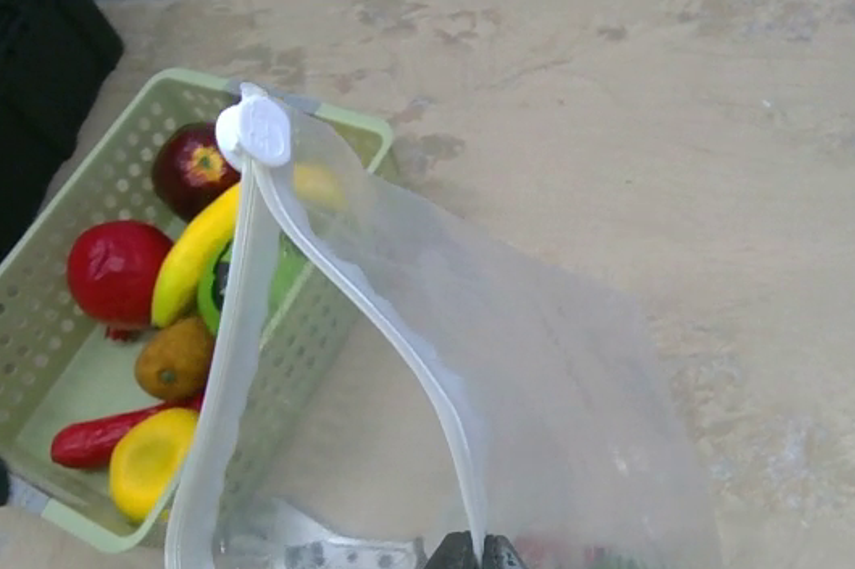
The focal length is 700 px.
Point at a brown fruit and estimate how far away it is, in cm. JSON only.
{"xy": [176, 358], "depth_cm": 42.7}
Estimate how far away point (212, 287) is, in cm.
41.8
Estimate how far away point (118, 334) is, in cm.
50.2
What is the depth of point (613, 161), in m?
0.49
